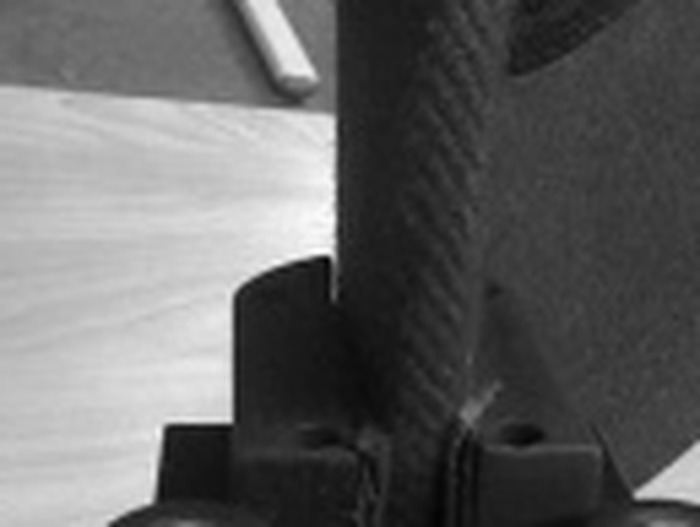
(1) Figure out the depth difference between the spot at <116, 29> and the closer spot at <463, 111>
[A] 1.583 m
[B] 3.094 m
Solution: [A]
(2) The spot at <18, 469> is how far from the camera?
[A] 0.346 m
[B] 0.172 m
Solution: [A]
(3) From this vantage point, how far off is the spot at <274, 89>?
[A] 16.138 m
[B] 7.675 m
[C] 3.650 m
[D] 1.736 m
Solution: [D]
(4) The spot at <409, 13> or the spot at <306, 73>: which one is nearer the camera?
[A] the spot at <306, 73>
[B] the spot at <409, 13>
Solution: [B]
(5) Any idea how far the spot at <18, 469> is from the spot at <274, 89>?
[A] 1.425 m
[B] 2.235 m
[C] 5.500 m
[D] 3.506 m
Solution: [A]
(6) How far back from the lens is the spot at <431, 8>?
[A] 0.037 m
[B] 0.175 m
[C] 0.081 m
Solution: [C]
